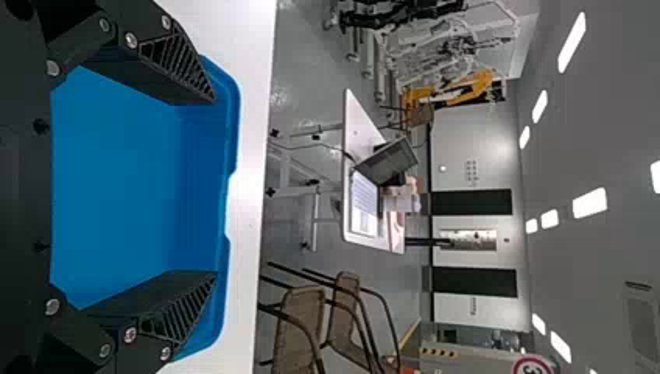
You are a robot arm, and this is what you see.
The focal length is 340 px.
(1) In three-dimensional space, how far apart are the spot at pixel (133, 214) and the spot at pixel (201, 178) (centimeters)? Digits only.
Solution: 8.6
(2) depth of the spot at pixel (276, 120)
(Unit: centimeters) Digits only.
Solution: 223.7
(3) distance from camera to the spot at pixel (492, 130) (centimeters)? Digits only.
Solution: 823.9
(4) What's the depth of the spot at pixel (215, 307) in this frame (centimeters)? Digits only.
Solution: 38.7
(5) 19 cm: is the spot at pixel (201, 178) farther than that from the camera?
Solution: Yes.
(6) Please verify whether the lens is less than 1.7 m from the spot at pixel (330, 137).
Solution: No.
